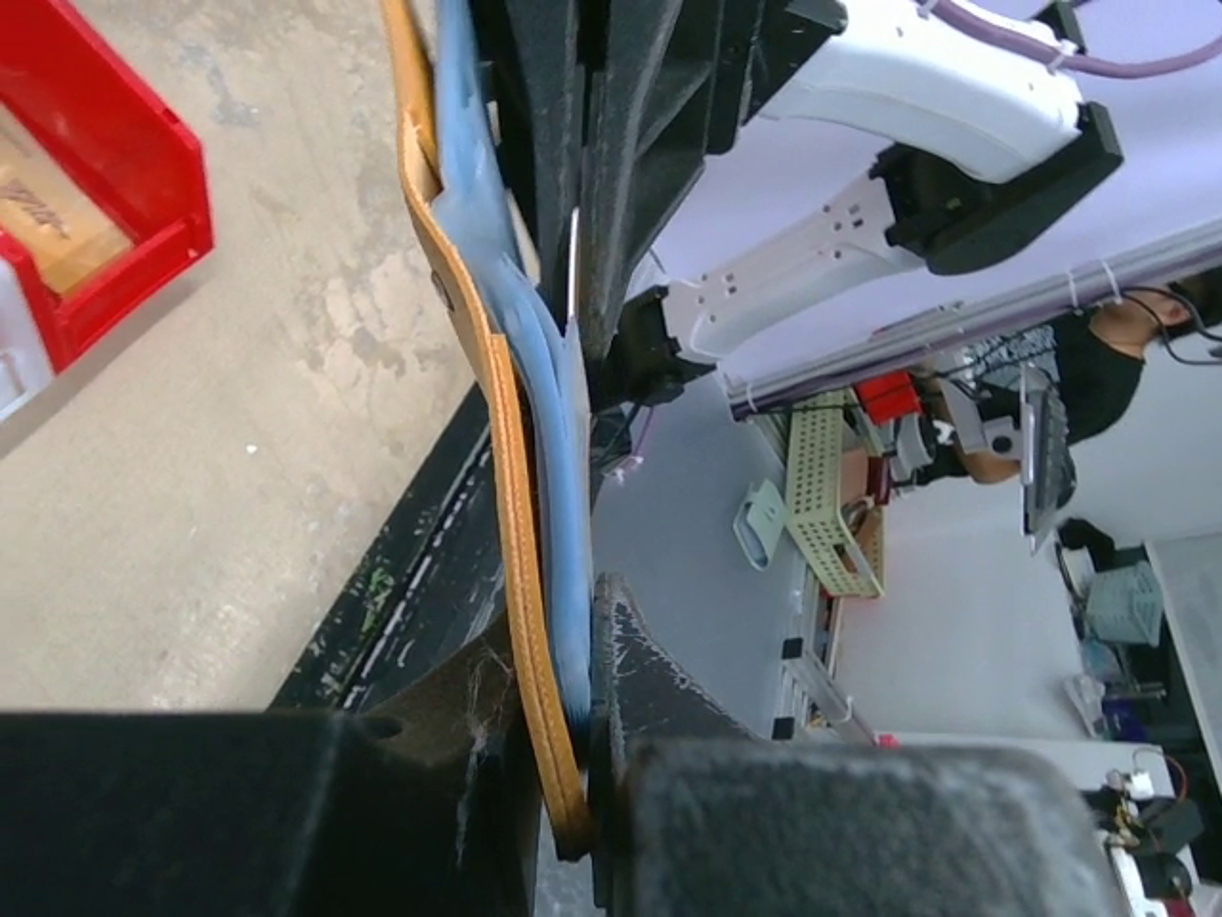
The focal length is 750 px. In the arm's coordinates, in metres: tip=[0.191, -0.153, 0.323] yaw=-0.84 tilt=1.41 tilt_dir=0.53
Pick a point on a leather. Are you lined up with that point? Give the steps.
Leather: pixel (485, 348)
Going straight down, the gripper lands at: (27, 732)
Offset right in the picture: about -0.062 m (measured in the arm's xy plane; from this camera angle, the point appears right of the landing spot)
Offset up in the picture: about 0.006 m
Picture right, in the arm's axes = (cos(yaw), sin(yaw)) = (cos(-0.84), sin(-0.84)) = (0.667, -0.745)
Picture up, in the arm's axes = (-sin(yaw), cos(yaw)) = (0.745, 0.667)
Move = offset right * picture right + offset up * picture up = -0.062 * (0.667, -0.745) + 0.006 * (0.745, 0.667) = (-0.037, 0.050) m
New position = tip + move = (0.191, -0.153) + (-0.037, 0.050) = (0.154, -0.103) m
Length of the move = sqrt((-0.037)^2 + 0.050^2) = 0.062 m
Lined up (within 0.02 m)? 0.062 >= 0.02, so no
